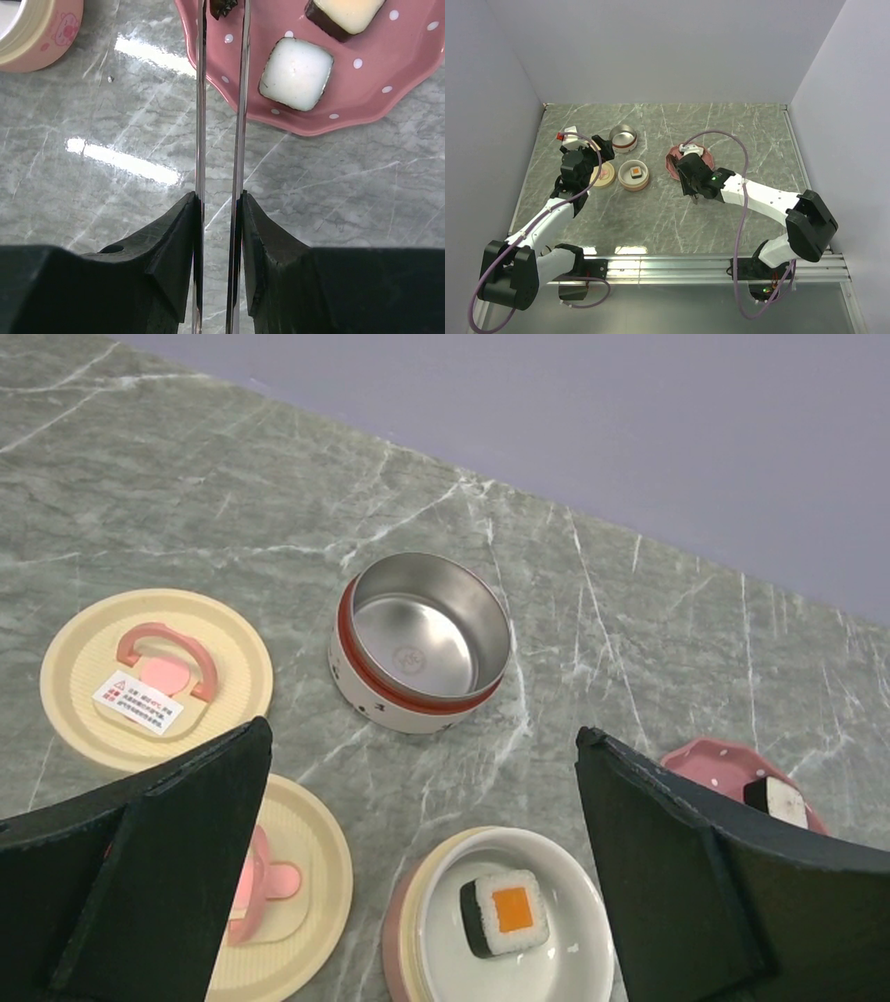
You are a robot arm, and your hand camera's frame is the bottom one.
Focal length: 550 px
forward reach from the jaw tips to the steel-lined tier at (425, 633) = 19.1 centimeters
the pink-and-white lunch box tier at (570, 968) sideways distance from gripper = right by 7.8 centimeters
